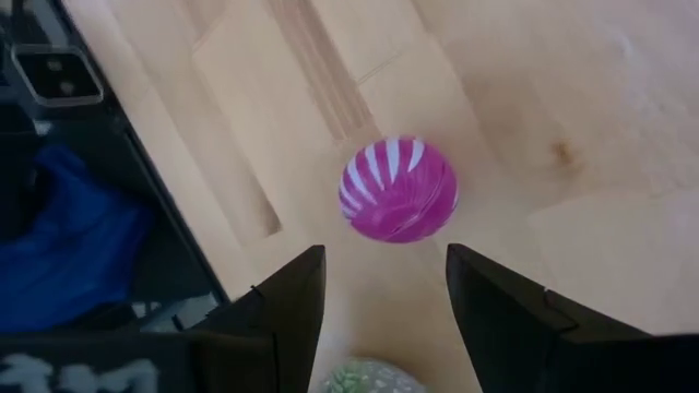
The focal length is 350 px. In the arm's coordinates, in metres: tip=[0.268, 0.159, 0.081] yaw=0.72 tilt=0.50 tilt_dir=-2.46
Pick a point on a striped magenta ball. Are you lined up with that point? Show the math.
Striped magenta ball: at (399, 189)
Spot straight below the gripper: (429, 210)
Offset right in the picture ~ -0.011 m
Offset up in the picture ~ 0.010 m
Picture right, in the arm's axes = (cos(yaw), sin(yaw)) = (cos(0.72), sin(0.72)) = (0.752, 0.659)
Picture up, in the arm's axes = (-sin(yaw), cos(yaw)) = (-0.659, 0.752)
Move = offset right * picture right + offset up * picture up = -0.011 * (0.752, 0.659) + 0.010 * (-0.659, 0.752) = (-0.015, 0.000) m
New position = tip + move = (0.268, 0.159) + (-0.015, 0.000) = (0.253, 0.159) m
Distance to move = sqrt((-0.015)**2 + 0.000**2) = 0.015 m
Lined up (within 0.02 m)? 0.015 < 0.02, so yes
